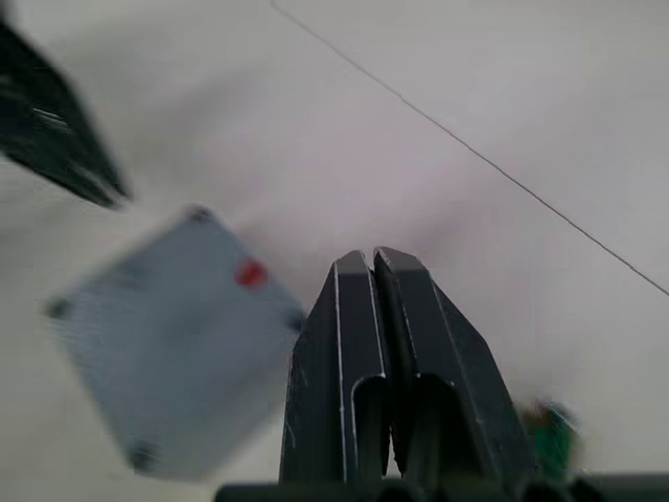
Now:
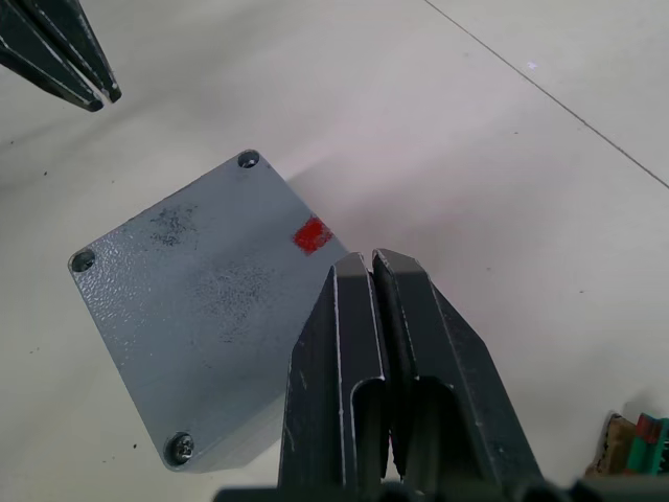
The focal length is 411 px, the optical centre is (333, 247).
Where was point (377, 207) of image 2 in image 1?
[313, 253]
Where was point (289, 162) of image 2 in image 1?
[235, 219]
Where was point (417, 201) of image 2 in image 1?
[347, 245]
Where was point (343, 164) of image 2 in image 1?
[283, 218]
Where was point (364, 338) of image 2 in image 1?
on the gripper
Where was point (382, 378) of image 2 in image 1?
on the gripper
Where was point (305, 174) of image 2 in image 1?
[250, 228]
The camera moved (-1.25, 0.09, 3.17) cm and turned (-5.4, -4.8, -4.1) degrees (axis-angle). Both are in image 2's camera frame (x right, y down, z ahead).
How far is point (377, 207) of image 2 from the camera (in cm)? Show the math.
In image 1: (313, 253)
Lens distortion: small
Without the rotation = (313, 253) rotated by (5.4, 4.8, 4.1) degrees = (348, 214)
Parallax in x = 348 - 377 = -29 px
Pixels from centre = 348 - 333 = 15 px
Depth = (focal length * move right - pixels from centre * move ahead) / parallax = (411 * (-1.25) - 15 * 3.17) / (-29) = (-513.75 - 47.55) / (-29) = -561.3 / (-29) = 19.4 cm
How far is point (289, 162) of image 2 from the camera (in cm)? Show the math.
In image 1: (235, 219)
Lens distortion: small
Without the rotation = (235, 219) rotated by (5.4, 4.8, 4.1) degrees = (273, 175)
Parallax in x = 273 - 289 = -16 px
Pixels from centre = 273 - 333 = -60 px
Depth = (focal length * move right - pixels from centre * move ahead) / parallax = (411 * (-1.25) - (-60) * 3.17) / (-16) = (-513.75 - (-190.2)) / (-16) = -323.55 / (-16) = 20.2 cm
